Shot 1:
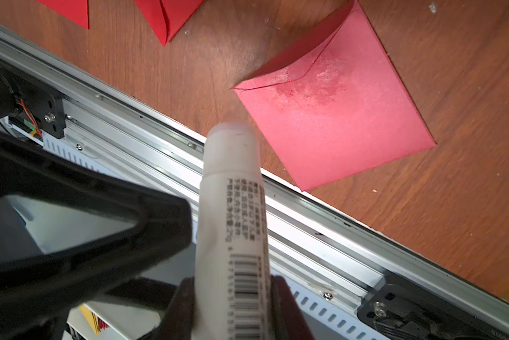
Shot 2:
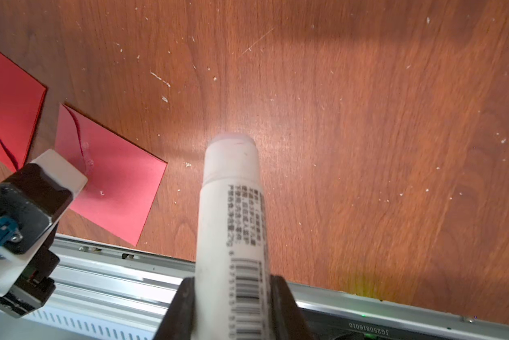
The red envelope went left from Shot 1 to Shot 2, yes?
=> yes
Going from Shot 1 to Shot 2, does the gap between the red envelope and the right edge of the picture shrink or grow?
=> grow
